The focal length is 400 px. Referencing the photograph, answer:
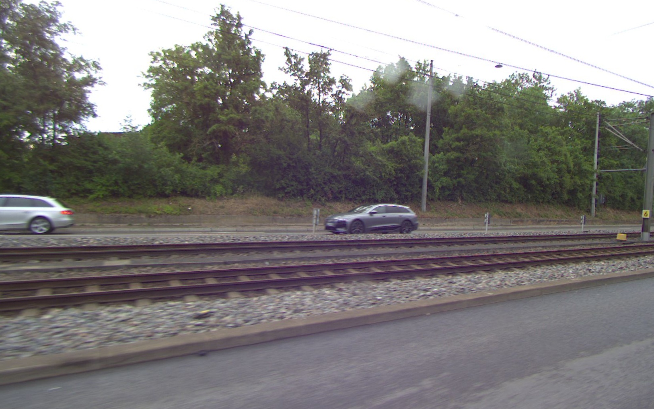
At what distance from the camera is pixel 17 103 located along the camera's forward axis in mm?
18371

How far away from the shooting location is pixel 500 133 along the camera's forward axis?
3549cm

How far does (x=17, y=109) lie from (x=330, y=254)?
17198 millimetres

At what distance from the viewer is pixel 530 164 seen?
3876 centimetres

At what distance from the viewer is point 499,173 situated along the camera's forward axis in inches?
1349

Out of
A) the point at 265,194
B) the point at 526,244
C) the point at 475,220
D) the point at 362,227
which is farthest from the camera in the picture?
the point at 475,220

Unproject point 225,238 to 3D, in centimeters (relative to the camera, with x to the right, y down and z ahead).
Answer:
(-335, 109, 1303)

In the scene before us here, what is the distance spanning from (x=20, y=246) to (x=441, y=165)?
30346 mm

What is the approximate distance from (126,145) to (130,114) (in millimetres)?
1706

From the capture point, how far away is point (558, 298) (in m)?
6.86

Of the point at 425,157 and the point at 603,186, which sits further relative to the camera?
the point at 603,186

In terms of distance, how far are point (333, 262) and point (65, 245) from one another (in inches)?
267

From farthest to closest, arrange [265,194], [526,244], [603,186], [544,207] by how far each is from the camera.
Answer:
[603,186]
[544,207]
[265,194]
[526,244]

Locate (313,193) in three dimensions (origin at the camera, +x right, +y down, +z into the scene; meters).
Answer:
(-0.95, -0.70, 26.93)

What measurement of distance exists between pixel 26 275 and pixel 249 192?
722 inches

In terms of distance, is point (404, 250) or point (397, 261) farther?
point (404, 250)

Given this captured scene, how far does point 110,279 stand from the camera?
700 cm

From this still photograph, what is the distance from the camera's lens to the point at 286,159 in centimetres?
2565

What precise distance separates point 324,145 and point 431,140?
12.6 m

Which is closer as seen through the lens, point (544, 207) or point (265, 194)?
point (265, 194)

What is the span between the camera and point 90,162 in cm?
2106

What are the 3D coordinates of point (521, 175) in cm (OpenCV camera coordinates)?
(1953, -279, 3973)

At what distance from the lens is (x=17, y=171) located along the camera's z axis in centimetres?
1943
